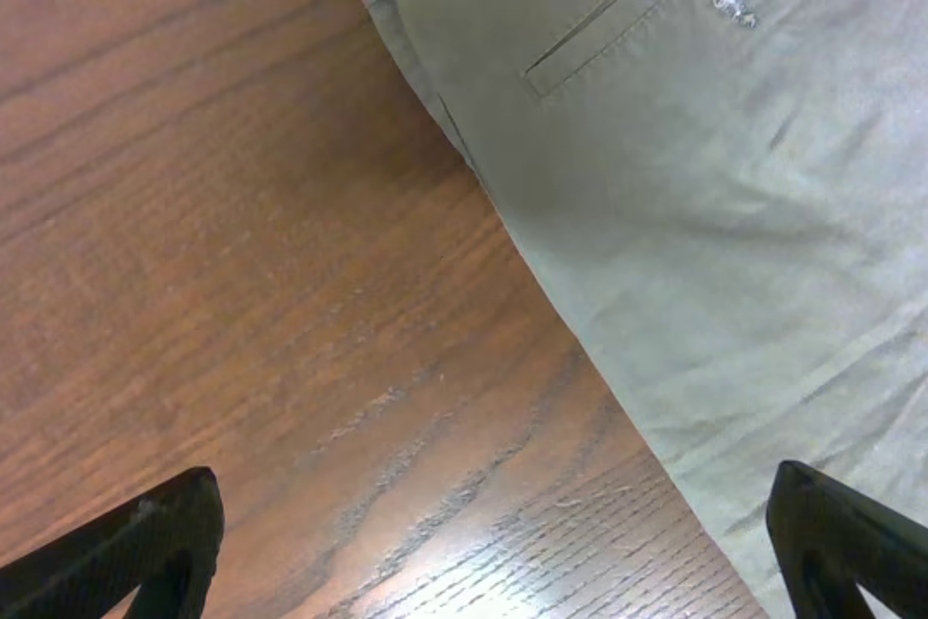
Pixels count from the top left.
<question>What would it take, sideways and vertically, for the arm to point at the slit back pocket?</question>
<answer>right by 3.4 cm / up by 7.9 cm</answer>
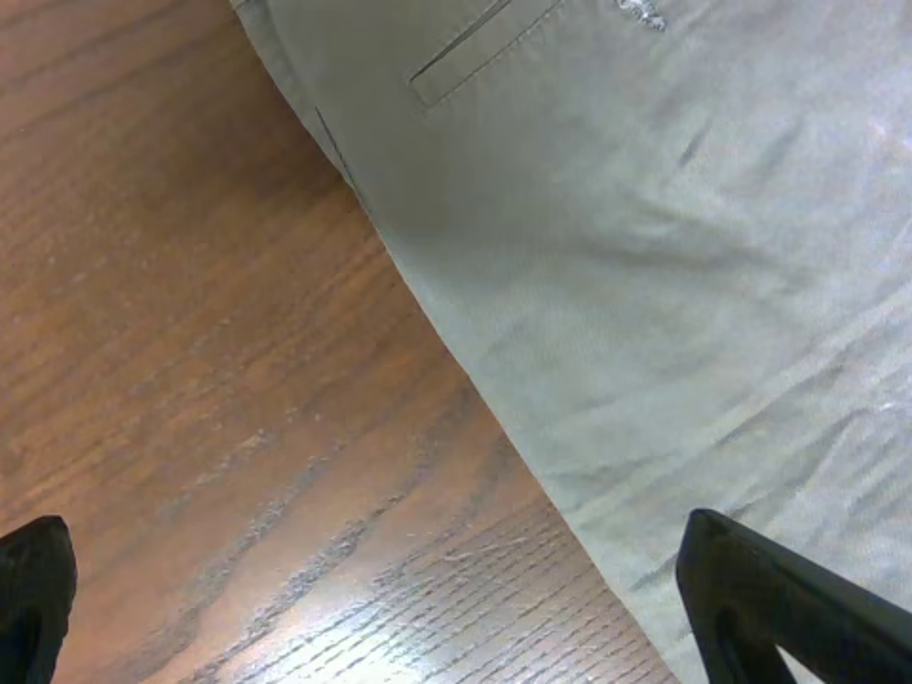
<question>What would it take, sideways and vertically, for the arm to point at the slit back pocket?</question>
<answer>right by 4.0 cm / up by 7.9 cm</answer>
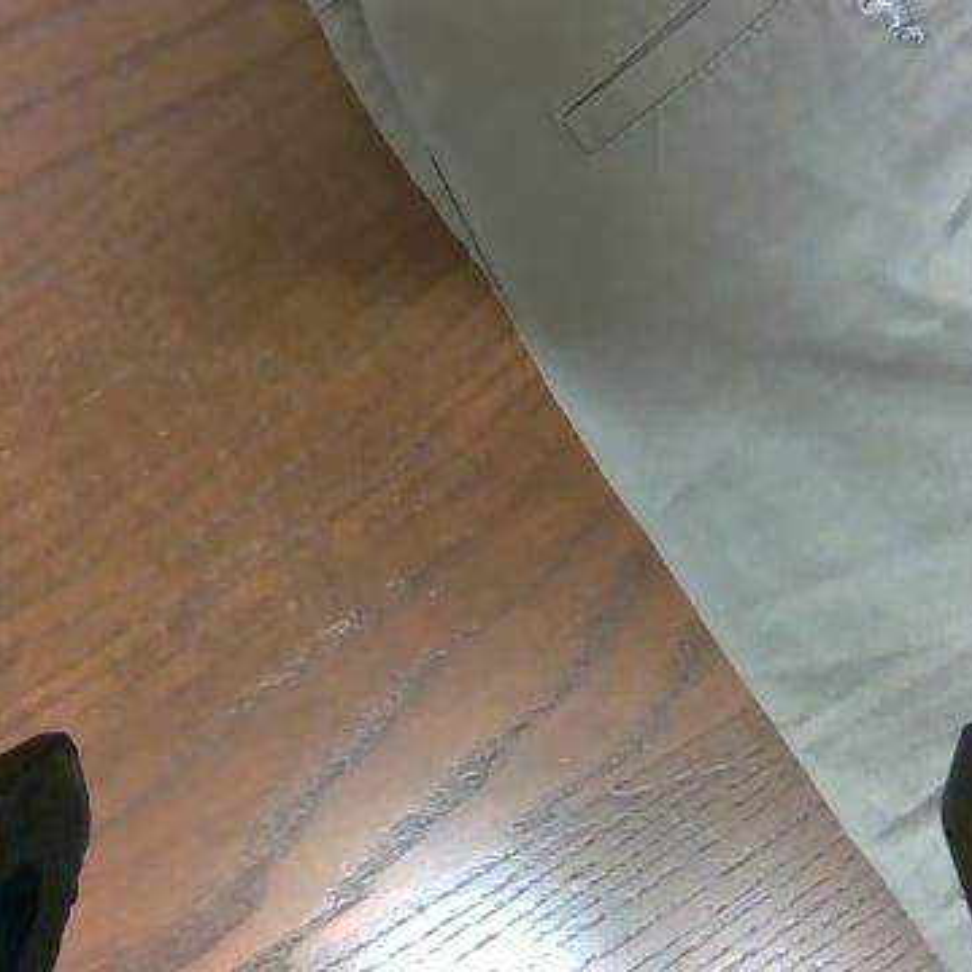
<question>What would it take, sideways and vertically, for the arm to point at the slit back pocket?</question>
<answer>right by 3.5 cm / up by 7.7 cm</answer>
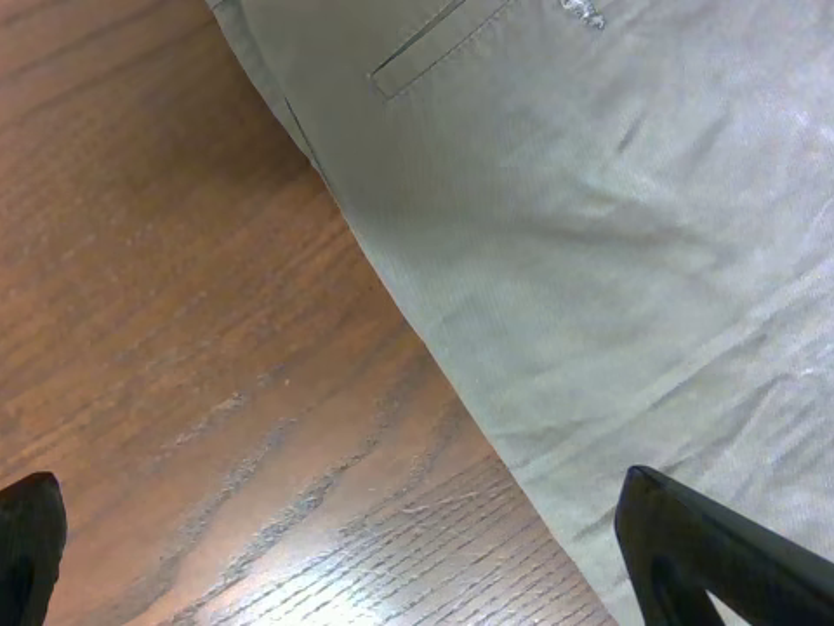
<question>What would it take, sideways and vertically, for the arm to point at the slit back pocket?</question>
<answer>right by 3.0 cm / up by 7.5 cm</answer>
